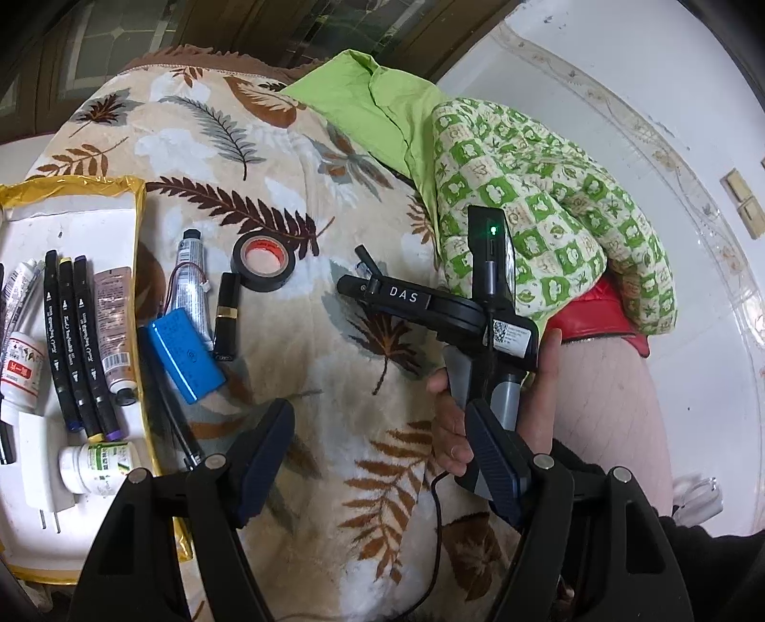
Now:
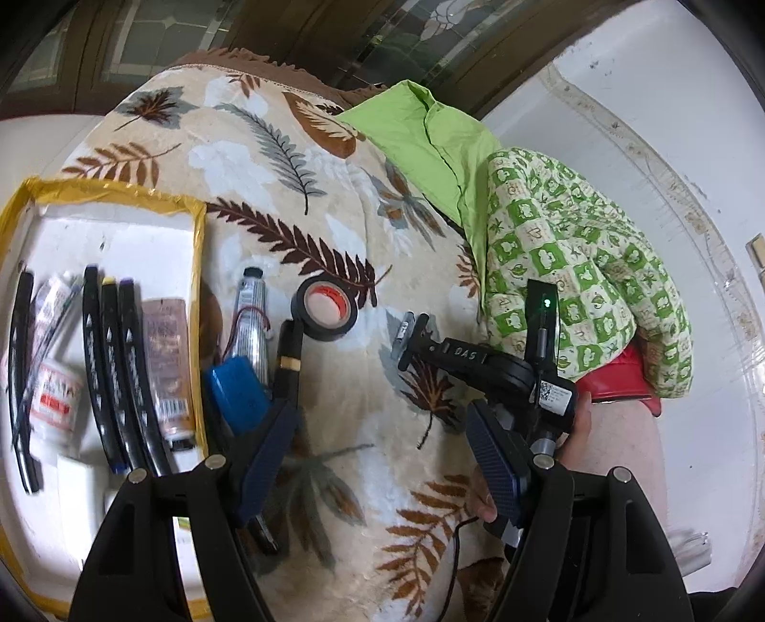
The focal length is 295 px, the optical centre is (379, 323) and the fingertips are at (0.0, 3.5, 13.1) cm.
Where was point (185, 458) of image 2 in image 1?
[132, 411]
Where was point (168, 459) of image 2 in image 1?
[115, 412]
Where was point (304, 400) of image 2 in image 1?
[244, 348]
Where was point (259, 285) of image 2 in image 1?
[197, 245]
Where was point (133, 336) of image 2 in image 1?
[84, 304]
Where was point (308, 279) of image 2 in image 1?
[245, 235]
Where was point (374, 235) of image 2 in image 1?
[314, 191]
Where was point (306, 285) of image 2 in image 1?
[243, 240]
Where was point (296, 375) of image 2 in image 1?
[233, 323]
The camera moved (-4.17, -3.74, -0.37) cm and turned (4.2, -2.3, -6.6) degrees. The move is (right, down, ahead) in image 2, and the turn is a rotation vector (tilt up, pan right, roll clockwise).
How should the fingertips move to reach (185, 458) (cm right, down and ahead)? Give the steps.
Match in image 1: (132, 411)
Lens distortion: too large to triangulate
Estimated depth ≈ 14.9 cm
Right of the camera ≈ -12.8 cm
Down from the camera ≈ 8.9 cm
Offset = (right, down, depth) - fingertips = (-12.8, 8.9, 14.9) - (0.0, 3.5, 13.1) = (-12.8, 5.4, 1.8) cm
Is that point where the fingertips would close? no
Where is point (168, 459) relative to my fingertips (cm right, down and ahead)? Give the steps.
Match in image 1: (115, 412)
Lens distortion: too large to triangulate
Estimated depth ≈ 13.7 cm
Right of the camera ≈ -13.5 cm
Down from the camera ≈ 8.6 cm
Offset = (right, down, depth) - fingertips = (-13.5, 8.6, 13.7) - (0.0, 3.5, 13.1) = (-13.5, 5.1, 0.6) cm
Is that point where the fingertips would close? no
